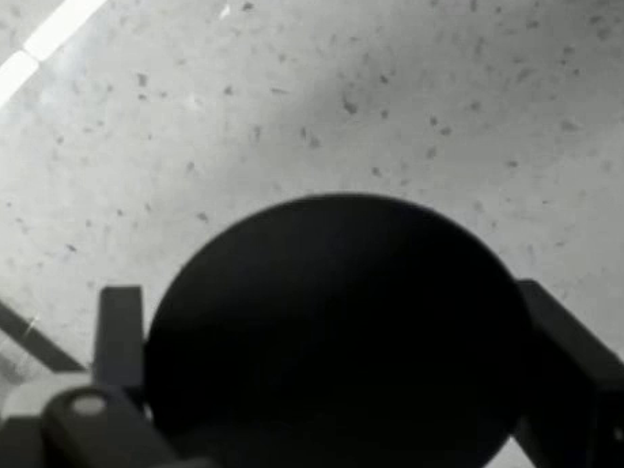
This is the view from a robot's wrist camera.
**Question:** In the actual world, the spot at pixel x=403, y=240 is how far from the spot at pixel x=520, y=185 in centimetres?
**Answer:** 13.4 centimeters

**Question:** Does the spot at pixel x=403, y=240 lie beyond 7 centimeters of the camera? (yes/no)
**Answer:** yes

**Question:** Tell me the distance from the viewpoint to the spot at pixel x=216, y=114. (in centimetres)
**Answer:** 25.1 centimeters

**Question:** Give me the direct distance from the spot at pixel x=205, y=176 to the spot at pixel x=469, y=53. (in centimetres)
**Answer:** 7.2 centimeters

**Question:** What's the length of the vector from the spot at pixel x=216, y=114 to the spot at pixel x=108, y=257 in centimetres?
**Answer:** 5.1 centimeters

